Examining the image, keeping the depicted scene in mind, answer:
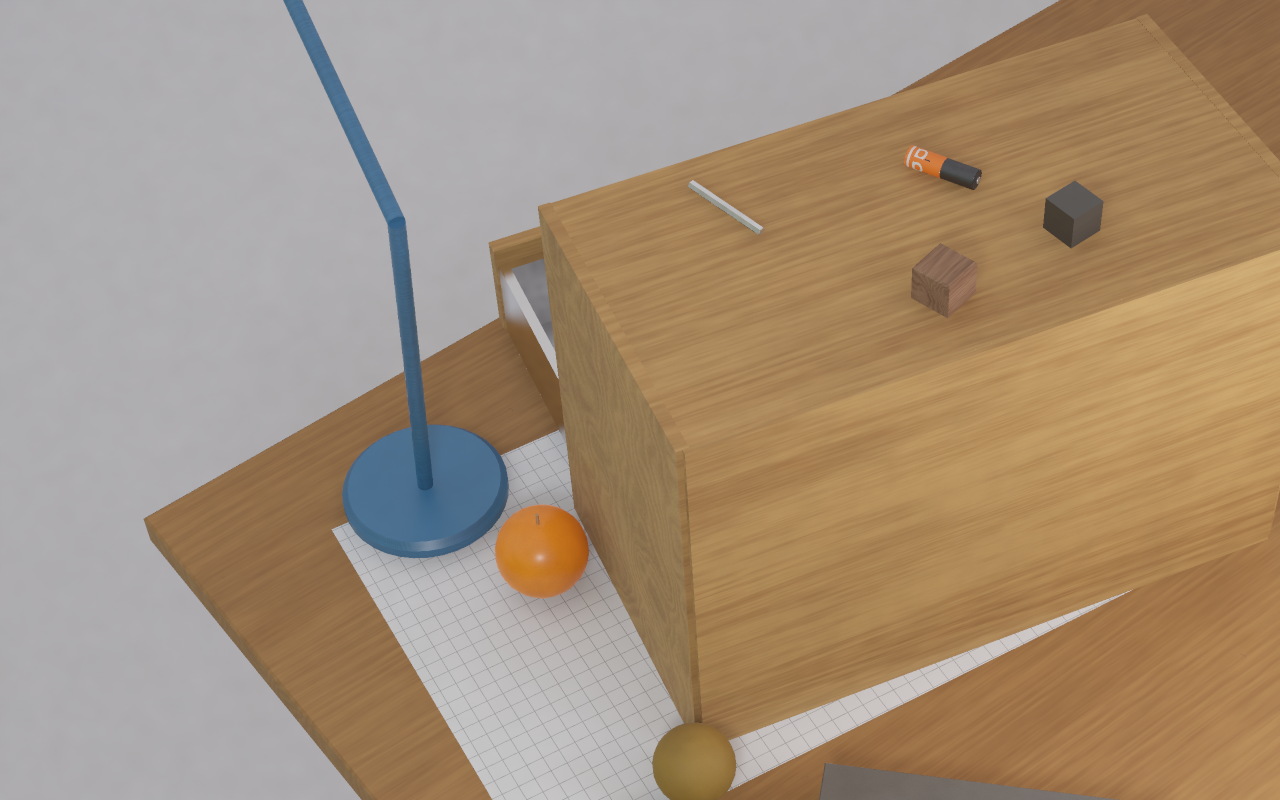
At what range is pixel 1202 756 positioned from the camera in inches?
63.68

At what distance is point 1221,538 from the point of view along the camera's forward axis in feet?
5.623

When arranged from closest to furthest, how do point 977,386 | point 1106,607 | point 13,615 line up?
point 977,386, point 1106,607, point 13,615

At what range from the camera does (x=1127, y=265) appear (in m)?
1.501

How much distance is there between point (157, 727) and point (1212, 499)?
4.935ft

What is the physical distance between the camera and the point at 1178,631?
1689mm

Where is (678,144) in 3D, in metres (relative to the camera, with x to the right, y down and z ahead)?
(0.055, -0.367, 3.420)

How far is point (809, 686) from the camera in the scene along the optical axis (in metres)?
1.640

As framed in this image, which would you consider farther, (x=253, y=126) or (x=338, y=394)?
(x=253, y=126)

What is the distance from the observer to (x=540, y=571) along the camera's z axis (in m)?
1.699

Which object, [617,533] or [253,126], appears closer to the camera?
[617,533]

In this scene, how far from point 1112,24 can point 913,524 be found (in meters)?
0.764

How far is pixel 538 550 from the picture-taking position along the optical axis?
1.697 meters

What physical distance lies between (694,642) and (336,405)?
5.321ft

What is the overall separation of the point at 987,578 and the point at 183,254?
1.932 meters

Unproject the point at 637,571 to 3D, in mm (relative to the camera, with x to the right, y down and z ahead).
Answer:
(-2, 118, 1643)

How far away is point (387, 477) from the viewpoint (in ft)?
5.920
